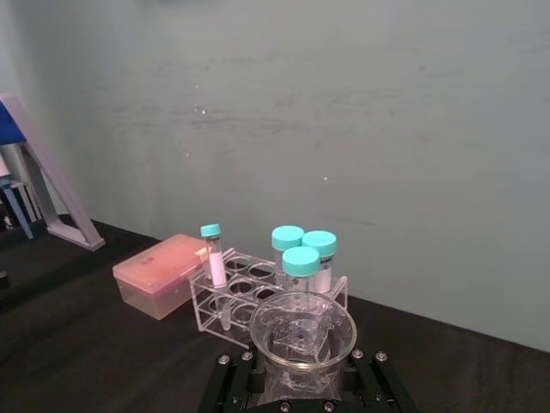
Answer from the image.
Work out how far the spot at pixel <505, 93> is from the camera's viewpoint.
Roughly 50.7cm from the viewpoint.
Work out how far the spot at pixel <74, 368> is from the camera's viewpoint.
Roughly 35.9cm from the viewpoint.
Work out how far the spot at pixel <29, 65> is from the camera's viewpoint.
Roughly 117.6cm from the viewpoint.
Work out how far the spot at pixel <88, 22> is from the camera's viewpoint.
Roughly 93.5cm from the viewpoint.
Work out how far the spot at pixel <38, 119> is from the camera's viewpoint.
Roughly 128.4cm from the viewpoint.
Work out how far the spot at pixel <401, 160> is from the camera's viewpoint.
Roughly 62.4cm from the viewpoint.
